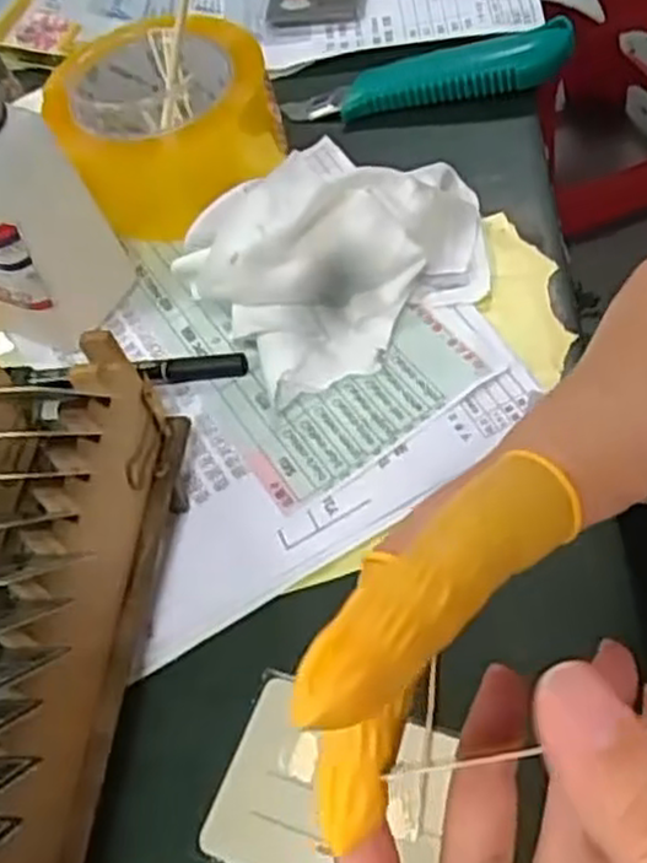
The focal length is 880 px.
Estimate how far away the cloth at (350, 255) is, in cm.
38.2
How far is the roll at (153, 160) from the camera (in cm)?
44.6
